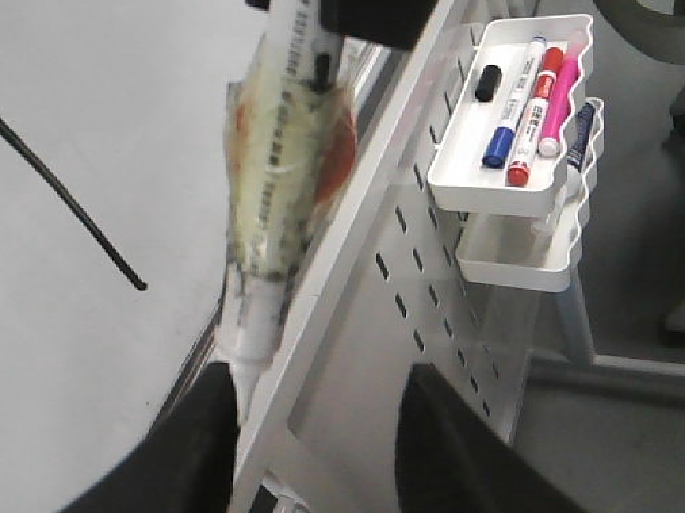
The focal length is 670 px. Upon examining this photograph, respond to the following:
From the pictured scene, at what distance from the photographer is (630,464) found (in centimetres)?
100.2

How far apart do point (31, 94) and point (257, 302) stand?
0.111 meters

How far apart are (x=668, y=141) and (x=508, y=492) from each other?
1392 mm

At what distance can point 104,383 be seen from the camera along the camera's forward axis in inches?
8.81

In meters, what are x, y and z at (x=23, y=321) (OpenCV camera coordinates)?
(-0.094, 0.019, 0.196)

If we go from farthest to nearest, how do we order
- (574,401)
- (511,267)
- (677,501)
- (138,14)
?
(574,401)
(677,501)
(511,267)
(138,14)

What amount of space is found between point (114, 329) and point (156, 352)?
0.075 ft

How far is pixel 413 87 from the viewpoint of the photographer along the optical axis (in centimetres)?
42.5

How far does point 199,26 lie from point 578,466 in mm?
961

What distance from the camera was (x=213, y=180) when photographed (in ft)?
0.866

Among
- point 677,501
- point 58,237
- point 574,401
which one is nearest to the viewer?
point 58,237

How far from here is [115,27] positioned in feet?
0.717

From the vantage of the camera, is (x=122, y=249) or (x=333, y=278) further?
(x=333, y=278)

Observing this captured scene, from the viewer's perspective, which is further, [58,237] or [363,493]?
[363,493]

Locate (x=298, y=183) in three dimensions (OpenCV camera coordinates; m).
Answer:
(-0.008, -0.014, 0.128)

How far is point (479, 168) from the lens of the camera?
49.3 cm

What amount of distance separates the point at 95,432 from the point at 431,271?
31.2 cm

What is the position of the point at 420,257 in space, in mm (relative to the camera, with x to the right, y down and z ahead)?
(55, 1, 475)

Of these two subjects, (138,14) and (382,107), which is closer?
(138,14)

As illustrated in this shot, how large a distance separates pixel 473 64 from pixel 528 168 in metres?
0.130

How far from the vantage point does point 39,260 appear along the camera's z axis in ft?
0.654

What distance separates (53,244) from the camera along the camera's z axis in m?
0.203

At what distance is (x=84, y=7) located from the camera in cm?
20.8
